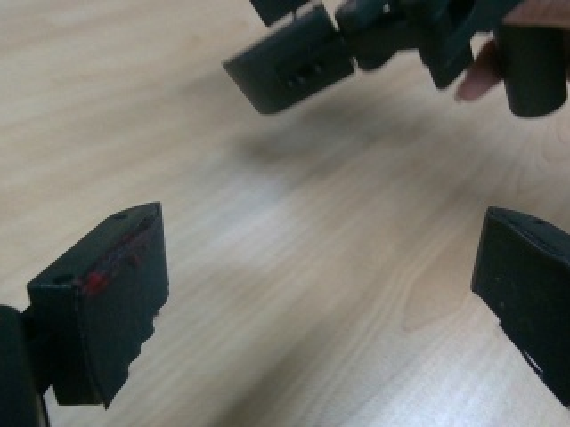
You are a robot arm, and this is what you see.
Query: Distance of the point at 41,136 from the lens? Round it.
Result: 20 centimeters
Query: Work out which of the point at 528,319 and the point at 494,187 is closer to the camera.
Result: The point at 528,319
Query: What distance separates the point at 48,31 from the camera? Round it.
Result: 25 centimeters
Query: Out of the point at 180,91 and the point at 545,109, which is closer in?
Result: The point at 545,109
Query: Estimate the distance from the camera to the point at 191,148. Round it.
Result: 21 centimeters
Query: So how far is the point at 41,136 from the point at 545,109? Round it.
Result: 25 centimeters
